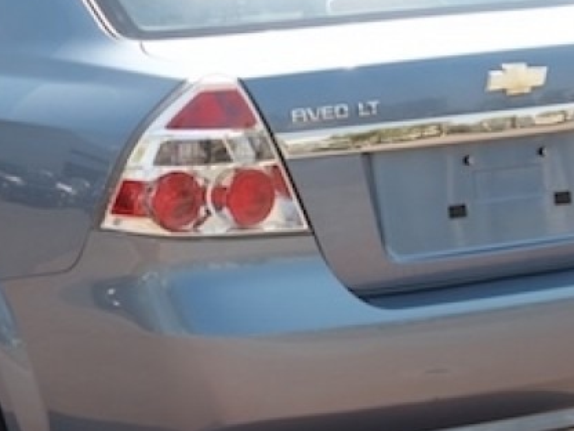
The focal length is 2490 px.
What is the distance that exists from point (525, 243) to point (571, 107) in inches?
11.5

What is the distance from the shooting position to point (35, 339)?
4.92 metres

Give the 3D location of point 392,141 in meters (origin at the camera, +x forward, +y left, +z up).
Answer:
(4.84, -0.20, 0.14)

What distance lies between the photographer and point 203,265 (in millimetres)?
4721

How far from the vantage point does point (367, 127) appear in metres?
4.82

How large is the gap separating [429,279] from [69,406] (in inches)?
29.5

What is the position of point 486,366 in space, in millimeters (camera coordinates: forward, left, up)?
(4878, -388, -294)

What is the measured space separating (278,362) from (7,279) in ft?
2.08

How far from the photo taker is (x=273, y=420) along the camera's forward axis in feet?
15.5

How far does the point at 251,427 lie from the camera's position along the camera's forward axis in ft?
15.5

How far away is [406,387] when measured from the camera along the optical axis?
15.8 ft

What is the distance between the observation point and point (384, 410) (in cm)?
481

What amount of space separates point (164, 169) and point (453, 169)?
1.95 feet

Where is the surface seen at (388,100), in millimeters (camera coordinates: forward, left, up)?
(4842, -196, 223)

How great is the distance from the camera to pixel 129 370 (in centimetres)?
476

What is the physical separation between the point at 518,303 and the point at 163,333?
725 millimetres

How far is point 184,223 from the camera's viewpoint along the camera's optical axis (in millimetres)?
4716

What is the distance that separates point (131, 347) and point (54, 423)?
0.97ft
